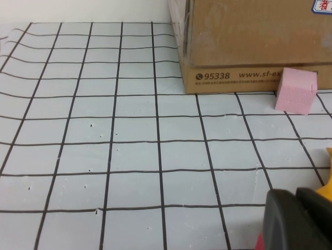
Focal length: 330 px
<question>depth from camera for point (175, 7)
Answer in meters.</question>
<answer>Point (175, 7) sits about 0.47 m away.</answer>
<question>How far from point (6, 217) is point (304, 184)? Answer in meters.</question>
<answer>About 0.25 m apart.</answer>
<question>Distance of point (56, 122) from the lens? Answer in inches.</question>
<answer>About 14 in.</answer>
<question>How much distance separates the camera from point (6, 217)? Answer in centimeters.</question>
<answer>Around 27 cm.</answer>
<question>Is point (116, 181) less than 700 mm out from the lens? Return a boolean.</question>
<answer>True</answer>
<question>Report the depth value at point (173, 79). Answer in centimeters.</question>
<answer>Roughly 42 cm.</answer>
